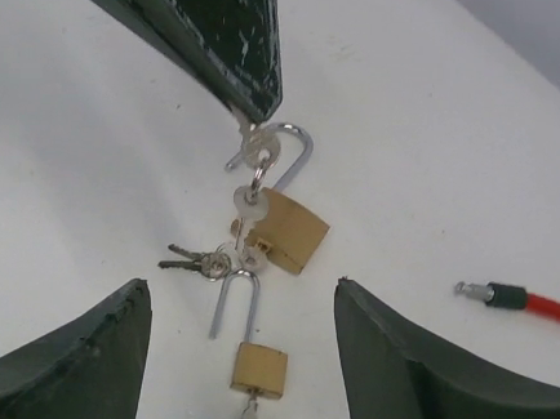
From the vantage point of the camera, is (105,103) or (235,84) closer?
(235,84)

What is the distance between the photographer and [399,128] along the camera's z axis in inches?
18.60

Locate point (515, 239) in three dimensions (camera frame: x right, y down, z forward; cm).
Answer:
(19.3, 2.5, 42.4)

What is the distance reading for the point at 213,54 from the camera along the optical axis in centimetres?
15.8

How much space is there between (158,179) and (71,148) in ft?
0.220

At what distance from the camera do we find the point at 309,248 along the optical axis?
34.2 centimetres

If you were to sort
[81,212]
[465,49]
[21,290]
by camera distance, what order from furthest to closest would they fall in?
[465,49] > [81,212] > [21,290]

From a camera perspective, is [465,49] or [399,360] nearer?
[399,360]

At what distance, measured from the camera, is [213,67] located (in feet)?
0.529

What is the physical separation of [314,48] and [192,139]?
0.192 metres

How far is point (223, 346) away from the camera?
29.8cm

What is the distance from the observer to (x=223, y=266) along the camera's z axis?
0.327m

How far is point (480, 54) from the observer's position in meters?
0.597

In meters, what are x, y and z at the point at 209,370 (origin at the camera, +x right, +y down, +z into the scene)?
(-0.041, 0.094, 0.287)

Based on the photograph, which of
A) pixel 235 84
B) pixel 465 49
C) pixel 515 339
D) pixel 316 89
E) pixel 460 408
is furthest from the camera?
pixel 465 49

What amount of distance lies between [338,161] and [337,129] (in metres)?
0.040

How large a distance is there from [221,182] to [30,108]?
0.155 metres

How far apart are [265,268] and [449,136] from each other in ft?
0.816

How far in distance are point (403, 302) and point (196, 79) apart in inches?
9.41

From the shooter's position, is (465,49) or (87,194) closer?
(87,194)

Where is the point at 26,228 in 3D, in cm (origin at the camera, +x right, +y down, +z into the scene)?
(-16.2, 1.2, 30.9)

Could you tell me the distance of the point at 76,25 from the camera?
1.454 feet

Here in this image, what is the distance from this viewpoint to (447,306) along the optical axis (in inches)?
14.26
